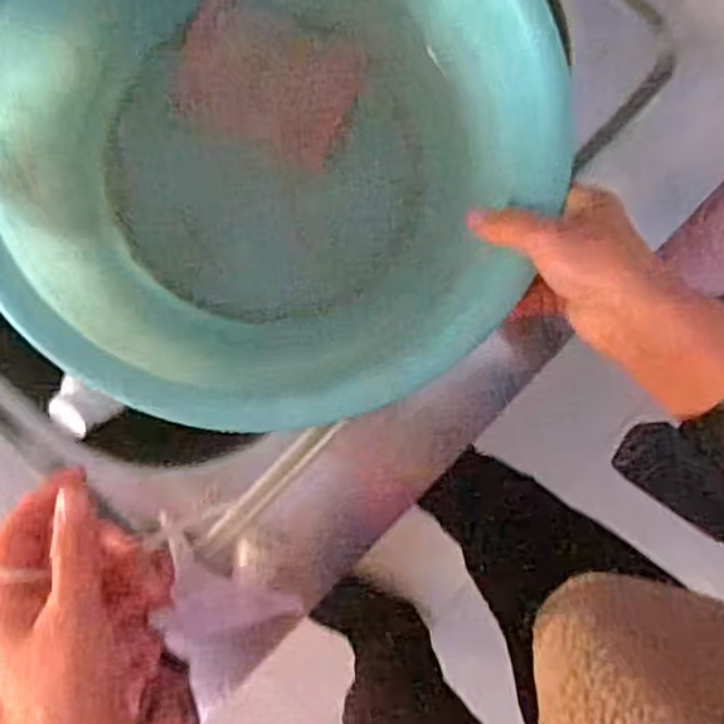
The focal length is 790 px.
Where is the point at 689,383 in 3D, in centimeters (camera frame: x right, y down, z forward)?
(15.6, 1.0, 38.5)

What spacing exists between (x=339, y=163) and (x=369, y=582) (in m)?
0.852

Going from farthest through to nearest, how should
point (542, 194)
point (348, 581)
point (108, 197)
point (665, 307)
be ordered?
1. point (348, 581)
2. point (108, 197)
3. point (542, 194)
4. point (665, 307)

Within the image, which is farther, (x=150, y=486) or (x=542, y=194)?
(x=150, y=486)

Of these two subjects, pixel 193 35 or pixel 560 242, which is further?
pixel 193 35

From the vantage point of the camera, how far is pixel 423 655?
1.223 metres

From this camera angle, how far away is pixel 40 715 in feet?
1.071

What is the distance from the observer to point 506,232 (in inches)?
17.28

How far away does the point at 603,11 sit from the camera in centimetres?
54.8

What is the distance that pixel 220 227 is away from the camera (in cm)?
56.3

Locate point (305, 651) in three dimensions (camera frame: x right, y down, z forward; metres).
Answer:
(-0.085, 0.425, 1.190)

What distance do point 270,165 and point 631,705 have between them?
40.8 centimetres

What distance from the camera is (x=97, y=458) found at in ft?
1.790

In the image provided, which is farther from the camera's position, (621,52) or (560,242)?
(621,52)

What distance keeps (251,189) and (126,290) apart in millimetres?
120

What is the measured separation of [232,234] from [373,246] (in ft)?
0.335

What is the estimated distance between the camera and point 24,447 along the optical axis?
1.720 feet

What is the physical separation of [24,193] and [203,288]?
13.9 centimetres

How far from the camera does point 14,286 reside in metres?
0.422

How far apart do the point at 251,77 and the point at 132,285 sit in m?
0.166

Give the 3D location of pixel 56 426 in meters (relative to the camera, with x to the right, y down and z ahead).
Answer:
(-0.208, 0.043, 0.536)

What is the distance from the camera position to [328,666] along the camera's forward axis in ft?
3.896

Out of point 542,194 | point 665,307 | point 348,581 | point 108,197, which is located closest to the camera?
point 665,307
